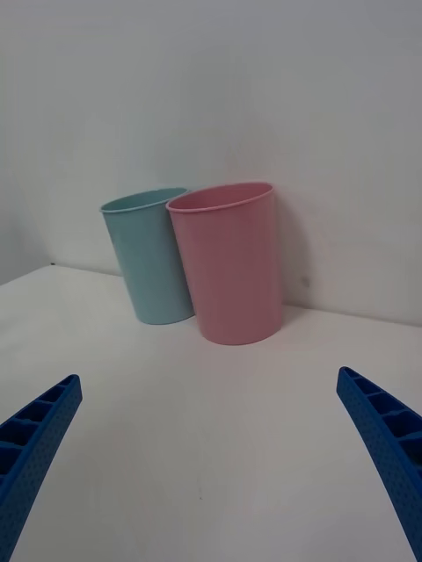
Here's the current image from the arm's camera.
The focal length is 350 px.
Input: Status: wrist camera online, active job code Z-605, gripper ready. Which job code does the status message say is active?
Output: Z-605
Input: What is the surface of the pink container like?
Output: Smooth and plain
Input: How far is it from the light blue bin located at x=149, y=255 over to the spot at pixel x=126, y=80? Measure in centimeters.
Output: about 33.9 cm
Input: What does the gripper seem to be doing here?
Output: It seems to be approaching the two cups with its jaws open, perhaps to pick one up.
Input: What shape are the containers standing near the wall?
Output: They are round, open-topped cups that get narrower toward the base.
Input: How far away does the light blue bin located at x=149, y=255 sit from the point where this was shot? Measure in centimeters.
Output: about 58.8 cm
